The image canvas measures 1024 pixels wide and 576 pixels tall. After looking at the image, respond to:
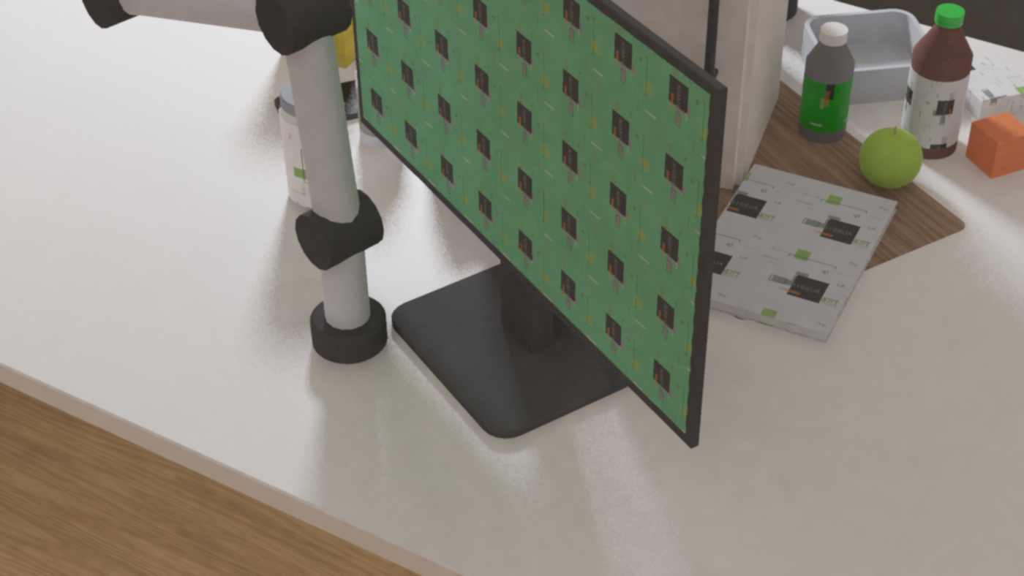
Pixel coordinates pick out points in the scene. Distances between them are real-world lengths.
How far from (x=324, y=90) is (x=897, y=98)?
2.640ft

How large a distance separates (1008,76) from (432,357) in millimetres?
804

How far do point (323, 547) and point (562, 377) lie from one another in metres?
0.836

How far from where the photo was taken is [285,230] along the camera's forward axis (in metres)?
1.862

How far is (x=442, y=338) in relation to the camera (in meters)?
1.710

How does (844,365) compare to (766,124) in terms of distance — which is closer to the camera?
(844,365)

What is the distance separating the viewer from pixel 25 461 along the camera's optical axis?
8.289 ft

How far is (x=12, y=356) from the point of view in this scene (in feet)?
5.616

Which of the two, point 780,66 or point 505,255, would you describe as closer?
point 505,255

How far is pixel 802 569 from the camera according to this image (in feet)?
4.889

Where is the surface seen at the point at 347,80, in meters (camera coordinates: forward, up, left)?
(2.086, 0.249, 0.198)

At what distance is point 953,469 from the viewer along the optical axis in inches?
62.16

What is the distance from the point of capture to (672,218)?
1343mm

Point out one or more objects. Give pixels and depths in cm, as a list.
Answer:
- bottle (826, 87): 192.4 cm

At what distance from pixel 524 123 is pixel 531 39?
3.59 inches

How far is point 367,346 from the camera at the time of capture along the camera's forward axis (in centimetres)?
168.5

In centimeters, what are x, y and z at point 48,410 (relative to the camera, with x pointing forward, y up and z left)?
(260.9, -18.4, 69.7)

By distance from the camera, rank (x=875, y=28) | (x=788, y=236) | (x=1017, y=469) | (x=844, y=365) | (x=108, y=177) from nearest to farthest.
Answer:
(x=1017, y=469)
(x=844, y=365)
(x=788, y=236)
(x=108, y=177)
(x=875, y=28)
